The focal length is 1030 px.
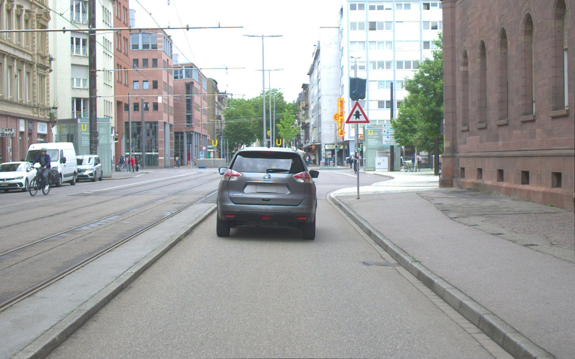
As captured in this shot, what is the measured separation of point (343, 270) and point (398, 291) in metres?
1.99

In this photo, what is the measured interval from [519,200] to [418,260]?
12.3m

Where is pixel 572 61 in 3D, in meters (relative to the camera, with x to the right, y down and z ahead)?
(7.00, -2.77, 25.04)

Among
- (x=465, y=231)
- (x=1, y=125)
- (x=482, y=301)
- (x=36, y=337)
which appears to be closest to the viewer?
(x=36, y=337)

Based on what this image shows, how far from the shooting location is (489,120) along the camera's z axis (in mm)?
34239

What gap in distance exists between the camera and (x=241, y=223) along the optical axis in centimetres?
1843

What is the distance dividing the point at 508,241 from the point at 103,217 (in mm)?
9132

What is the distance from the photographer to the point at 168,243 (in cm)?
1519

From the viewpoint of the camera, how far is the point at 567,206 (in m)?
23.2

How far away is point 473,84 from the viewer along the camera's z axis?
37575 millimetres

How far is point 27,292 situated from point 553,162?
58.8ft

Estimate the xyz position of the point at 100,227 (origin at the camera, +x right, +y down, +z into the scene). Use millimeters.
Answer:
(-3364, 930, 18660)

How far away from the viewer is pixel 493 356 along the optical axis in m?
7.68

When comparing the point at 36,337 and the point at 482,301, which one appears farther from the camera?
the point at 482,301

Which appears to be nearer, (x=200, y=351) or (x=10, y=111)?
(x=200, y=351)

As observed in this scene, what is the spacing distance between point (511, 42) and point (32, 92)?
42.7 m

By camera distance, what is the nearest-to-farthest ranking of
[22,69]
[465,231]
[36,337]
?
[36,337] < [465,231] < [22,69]

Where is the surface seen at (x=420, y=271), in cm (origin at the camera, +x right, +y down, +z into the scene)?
(180, 126, 1369)

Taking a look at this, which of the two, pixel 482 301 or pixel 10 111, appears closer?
pixel 482 301

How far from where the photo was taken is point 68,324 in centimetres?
812

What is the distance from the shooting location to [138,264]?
12345mm

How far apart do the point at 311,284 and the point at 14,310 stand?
3.83 metres

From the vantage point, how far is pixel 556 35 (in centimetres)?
2569
